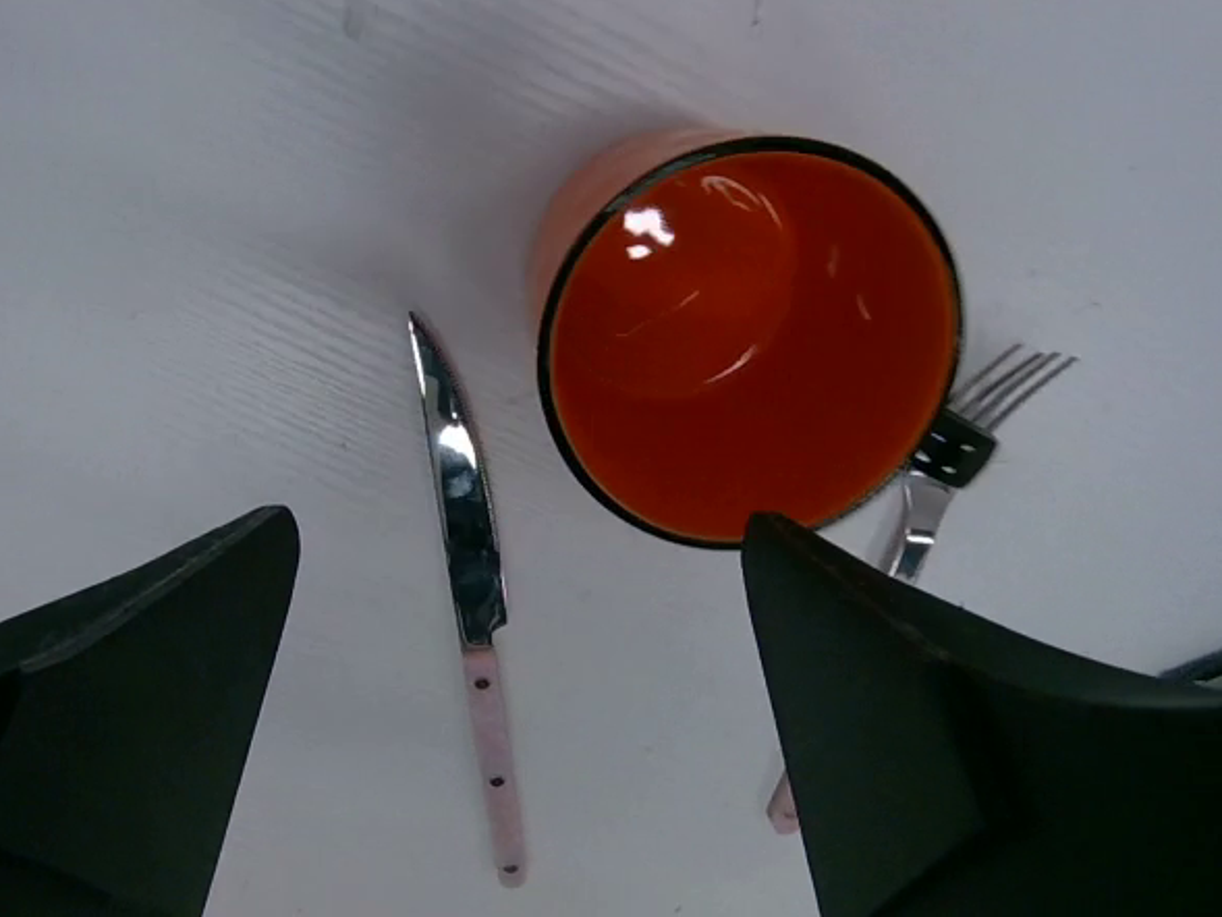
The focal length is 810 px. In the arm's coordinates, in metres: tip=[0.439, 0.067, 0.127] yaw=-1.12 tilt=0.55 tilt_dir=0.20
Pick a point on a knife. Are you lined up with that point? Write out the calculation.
Knife: pixel (455, 445)
Where the gripper would land: (482, 374)
Offset right in the image: about -0.009 m
Offset up in the image: about -0.021 m
Image right, in the arm's axes = (cos(yaw), sin(yaw)) = (cos(-1.12), sin(-1.12)) = (0.436, -0.900)
Image up, in the arm's axes = (-sin(yaw), cos(yaw)) = (0.900, 0.436)
Move = offset right * image right + offset up * image up = -0.009 * (0.436, -0.900) + (-0.021) * (0.900, 0.436) = (-0.023, -0.001) m
Target = tip + move = (0.439, 0.067) + (-0.023, -0.001) = (0.416, 0.066) m
Length of the move = sqrt((-0.023)^2 + (-0.001)^2) = 0.023 m
Lined up (within 0.02 m)? 0.023 >= 0.02, so no
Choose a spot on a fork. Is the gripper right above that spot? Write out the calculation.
Fork: pixel (953, 455)
Where the gripper would land: (482, 374)
Offset right in the image: about 0.152 m
Offset up in the image: about -0.029 m
Image right, in the arm's axes = (cos(yaw), sin(yaw)) = (cos(-1.12), sin(-1.12)) = (0.436, -0.900)
Image up, in the arm's axes = (-sin(yaw), cos(yaw)) = (0.900, 0.436)
Move = offset right * image right + offset up * image up = 0.152 * (0.436, -0.900) + (-0.029) * (0.900, 0.436) = (0.040, -0.149) m
Target = tip + move = (0.439, 0.067) + (0.040, -0.149) = (0.479, -0.082) m
Length of the move = sqrt(0.040^2 + (-0.149)^2) = 0.154 m
Lined up (within 0.02 m)? 0.154 >= 0.02, so no
